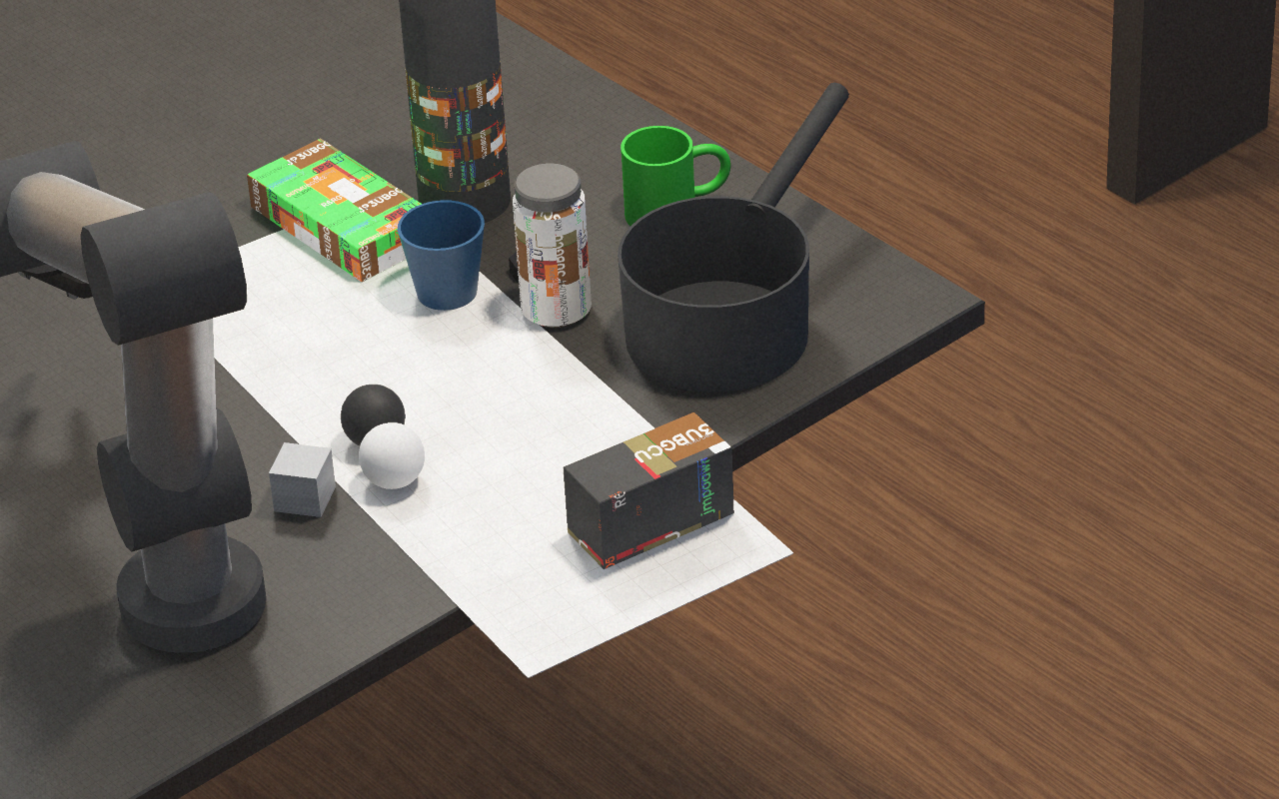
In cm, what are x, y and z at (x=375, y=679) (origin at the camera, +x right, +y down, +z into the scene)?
(-21.6, 22.9, 303.9)

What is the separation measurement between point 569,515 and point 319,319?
15.71 inches

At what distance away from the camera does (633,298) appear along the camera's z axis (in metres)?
3.269

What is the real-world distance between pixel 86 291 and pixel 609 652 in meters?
1.125

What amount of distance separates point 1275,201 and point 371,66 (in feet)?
5.001

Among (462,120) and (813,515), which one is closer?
(462,120)

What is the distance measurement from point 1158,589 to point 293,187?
1.226m

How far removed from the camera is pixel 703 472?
3102 millimetres

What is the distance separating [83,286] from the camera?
10.464 ft

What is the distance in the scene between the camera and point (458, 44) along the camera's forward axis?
11.094 feet

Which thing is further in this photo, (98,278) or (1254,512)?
(1254,512)

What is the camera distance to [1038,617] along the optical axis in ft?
13.696

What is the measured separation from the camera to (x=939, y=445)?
4.427 meters

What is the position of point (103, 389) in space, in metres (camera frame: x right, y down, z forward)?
(-0.480, -0.009, 3.328)

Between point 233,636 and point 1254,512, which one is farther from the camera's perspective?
point 1254,512

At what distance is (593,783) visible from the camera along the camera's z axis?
3993mm

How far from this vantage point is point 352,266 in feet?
11.278
